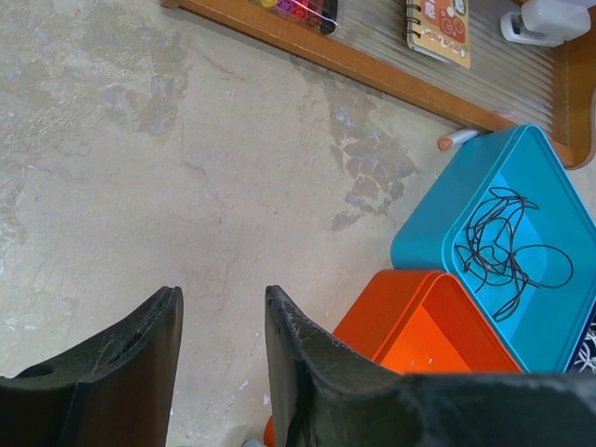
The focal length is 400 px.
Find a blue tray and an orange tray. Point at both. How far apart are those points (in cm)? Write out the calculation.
Blue tray: pixel (551, 321), depth: about 39.7 cm
Orange tray: pixel (433, 348), depth: about 36.4 cm
Gap in the image plane: about 13.7 cm
Depth gap = 39.7 - 36.4 = 3.3 cm
Distance = sqrt(gap in the image plane^2 + depth gap^2) = sqrt(13.7^2 + 3.3^2) = 14.1 cm
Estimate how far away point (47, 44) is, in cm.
24.5
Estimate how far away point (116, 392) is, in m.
0.070
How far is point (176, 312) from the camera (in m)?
0.130
